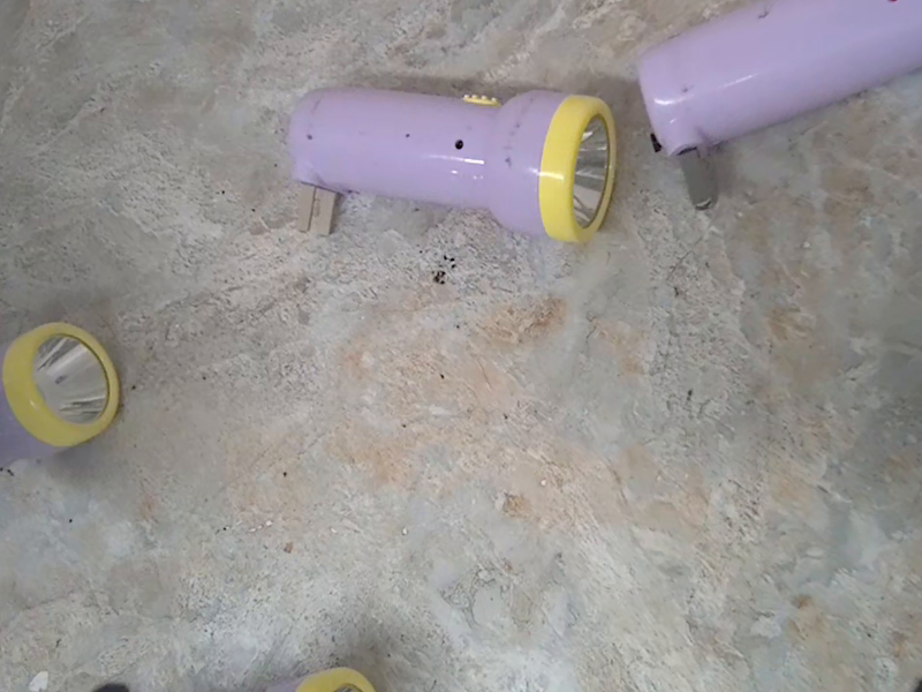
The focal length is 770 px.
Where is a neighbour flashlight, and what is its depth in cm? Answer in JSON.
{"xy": [522, 156], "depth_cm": 25.1}
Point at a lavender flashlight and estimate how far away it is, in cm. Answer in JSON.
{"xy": [30, 405], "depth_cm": 30.4}
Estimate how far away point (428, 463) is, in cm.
28.1
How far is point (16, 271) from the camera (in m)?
0.374
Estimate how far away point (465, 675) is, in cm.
25.7
